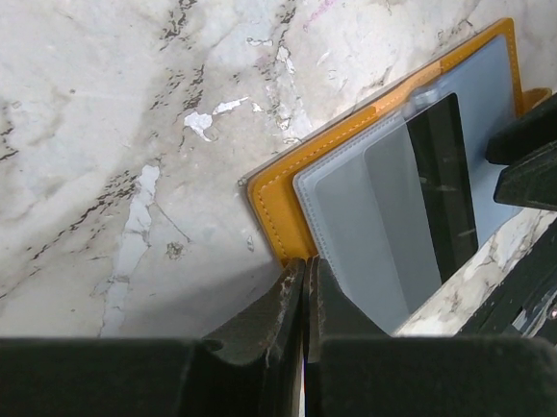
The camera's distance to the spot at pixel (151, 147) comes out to 11.8 centimetres.
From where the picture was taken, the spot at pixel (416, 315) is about 20.4 centimetres away.
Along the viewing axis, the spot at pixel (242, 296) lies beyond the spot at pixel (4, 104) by 4.5 centimetres.
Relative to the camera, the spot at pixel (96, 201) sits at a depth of 11.4 centimetres.
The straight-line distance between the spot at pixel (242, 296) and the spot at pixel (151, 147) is 5.8 centimetres.
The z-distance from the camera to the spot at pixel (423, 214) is 17.8 centimetres.
